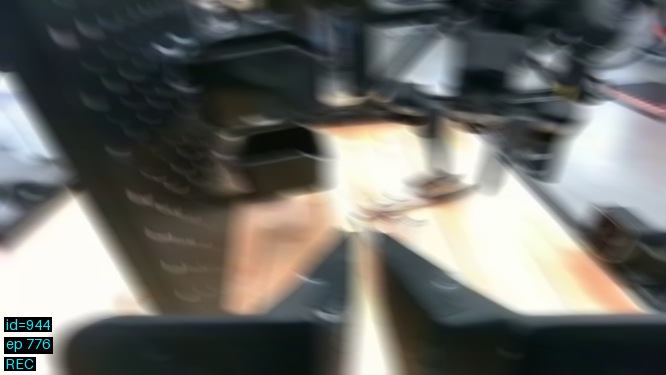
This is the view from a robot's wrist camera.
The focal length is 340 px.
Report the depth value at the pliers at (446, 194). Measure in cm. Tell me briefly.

Approximately 44.5 cm.

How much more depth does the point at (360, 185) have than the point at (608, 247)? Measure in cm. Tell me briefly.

About 16.3 cm.

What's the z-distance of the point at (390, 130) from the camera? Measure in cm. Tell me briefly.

The point at (390, 130) sits about 63.8 cm away.

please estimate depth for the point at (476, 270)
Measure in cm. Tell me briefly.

34.4 cm or so.

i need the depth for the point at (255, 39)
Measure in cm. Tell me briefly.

Somewhere near 30.4 cm.

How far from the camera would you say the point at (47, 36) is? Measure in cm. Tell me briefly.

I'd estimate 12.7 cm.

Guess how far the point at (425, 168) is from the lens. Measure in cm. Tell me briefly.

Approximately 51.7 cm.

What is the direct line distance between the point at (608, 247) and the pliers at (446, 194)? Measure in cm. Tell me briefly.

My estimate is 17.6 cm.

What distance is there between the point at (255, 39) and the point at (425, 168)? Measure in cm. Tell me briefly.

I'd say 31.6 cm.

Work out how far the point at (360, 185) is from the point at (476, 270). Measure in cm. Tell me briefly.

~20.1 cm

